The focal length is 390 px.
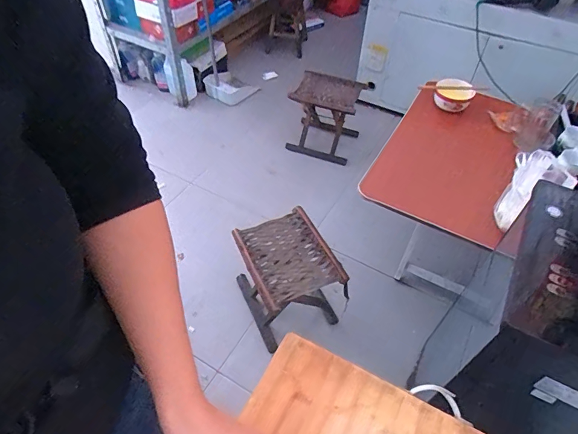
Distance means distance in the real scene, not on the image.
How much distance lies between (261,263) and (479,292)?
747mm

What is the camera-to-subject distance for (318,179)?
1.861m

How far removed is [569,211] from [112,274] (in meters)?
0.745

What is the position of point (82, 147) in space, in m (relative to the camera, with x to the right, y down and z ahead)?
(-0.158, -0.053, 0.301)

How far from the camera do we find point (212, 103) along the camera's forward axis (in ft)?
6.918

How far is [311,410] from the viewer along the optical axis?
1.420 feet

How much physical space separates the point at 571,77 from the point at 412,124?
0.693 meters

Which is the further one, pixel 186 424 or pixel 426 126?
pixel 426 126

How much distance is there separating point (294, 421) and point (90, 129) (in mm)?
352

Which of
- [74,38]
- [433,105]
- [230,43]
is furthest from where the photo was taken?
[230,43]

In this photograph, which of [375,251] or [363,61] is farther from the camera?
[363,61]

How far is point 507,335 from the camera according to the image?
21.74 inches

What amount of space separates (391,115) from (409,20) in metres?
0.458

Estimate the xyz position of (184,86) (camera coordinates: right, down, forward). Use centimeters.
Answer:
(-53.9, -67.2, 202.9)

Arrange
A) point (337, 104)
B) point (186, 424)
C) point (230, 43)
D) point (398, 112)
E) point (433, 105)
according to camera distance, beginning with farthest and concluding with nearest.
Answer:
point (230, 43), point (398, 112), point (337, 104), point (433, 105), point (186, 424)

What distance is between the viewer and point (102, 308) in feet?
1.087

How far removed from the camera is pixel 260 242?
119.6 cm

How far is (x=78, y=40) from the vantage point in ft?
0.845

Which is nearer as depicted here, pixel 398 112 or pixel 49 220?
pixel 49 220

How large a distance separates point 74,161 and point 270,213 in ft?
5.131

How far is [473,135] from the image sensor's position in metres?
1.259

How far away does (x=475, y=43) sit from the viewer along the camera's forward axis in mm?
1621

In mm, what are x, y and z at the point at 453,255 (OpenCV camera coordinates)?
(593, 138, 1414)
